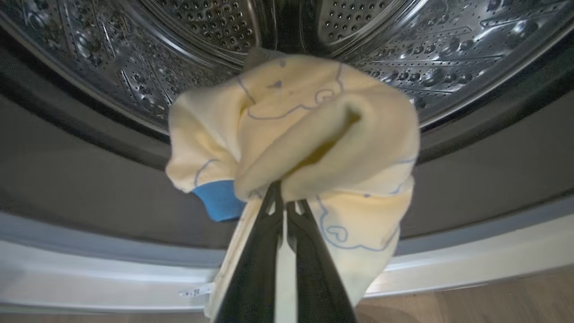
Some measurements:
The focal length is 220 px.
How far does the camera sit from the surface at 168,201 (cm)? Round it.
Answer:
The depth is 12 cm.
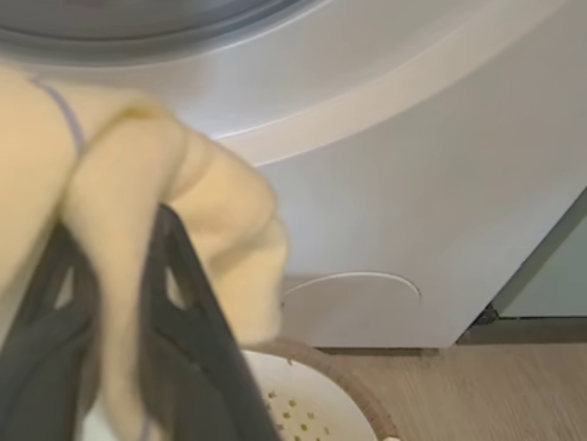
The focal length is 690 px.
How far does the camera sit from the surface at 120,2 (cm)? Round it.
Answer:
The depth is 31 cm.
